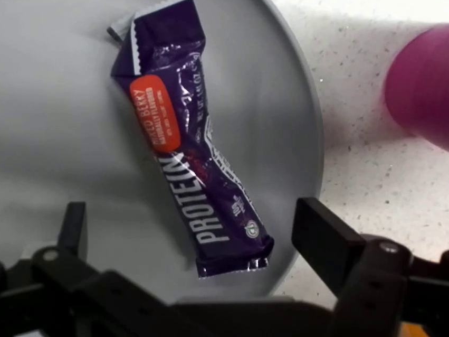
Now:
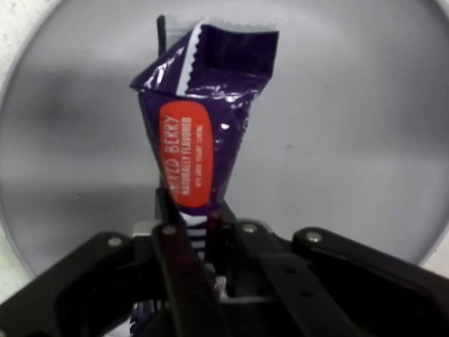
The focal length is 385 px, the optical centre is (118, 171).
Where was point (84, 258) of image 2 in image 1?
on the gripper
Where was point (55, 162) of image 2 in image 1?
out of view
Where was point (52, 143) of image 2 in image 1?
out of view
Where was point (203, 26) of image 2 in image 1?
moved
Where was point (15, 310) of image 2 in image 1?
on the gripper
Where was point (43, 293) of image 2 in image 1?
on the gripper
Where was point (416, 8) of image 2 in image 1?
[270, 39]
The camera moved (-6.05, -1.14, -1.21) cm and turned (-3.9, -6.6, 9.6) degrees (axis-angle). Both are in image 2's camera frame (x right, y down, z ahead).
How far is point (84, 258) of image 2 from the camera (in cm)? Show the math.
In image 1: it moves with the camera, so can't triangulate
Depth ≈ 11.1 cm
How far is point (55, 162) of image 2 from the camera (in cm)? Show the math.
In image 1: out of view, so can't triangulate
Depth ≈ 22.9 cm
